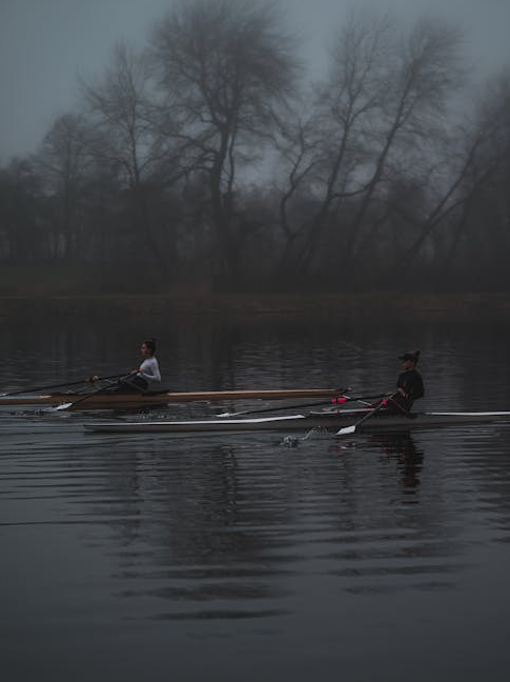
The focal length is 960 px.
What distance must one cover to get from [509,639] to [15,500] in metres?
5.56

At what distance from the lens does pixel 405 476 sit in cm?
1117

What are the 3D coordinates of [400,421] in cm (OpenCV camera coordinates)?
(208, 115, 1381)

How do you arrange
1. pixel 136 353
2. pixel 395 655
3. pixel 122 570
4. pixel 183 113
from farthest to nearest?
pixel 183 113, pixel 136 353, pixel 122 570, pixel 395 655

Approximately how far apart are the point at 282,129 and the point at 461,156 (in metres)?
10.0

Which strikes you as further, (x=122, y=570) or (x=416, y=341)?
(x=416, y=341)

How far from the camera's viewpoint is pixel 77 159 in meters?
65.7

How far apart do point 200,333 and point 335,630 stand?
112ft

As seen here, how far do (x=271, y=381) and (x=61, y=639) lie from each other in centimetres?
1566

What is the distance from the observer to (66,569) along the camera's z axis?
770 centimetres

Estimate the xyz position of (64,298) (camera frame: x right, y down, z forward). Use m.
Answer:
(-10.13, -2.27, 51.25)

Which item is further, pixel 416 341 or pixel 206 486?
pixel 416 341

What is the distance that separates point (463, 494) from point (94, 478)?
4.16 metres

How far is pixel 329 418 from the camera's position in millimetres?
13931

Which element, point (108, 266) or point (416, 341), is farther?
point (108, 266)

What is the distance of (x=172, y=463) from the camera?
1202 centimetres

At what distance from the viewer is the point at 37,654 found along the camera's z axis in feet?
20.4

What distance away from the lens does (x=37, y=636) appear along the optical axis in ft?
21.2

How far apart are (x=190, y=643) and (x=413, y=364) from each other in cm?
805

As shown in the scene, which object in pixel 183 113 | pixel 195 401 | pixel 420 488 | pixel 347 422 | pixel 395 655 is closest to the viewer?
pixel 395 655

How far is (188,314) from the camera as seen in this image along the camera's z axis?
50656 millimetres

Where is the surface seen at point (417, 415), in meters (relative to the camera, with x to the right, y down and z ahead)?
(2.37, 1.08, 13.98)

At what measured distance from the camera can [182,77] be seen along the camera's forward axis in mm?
50729
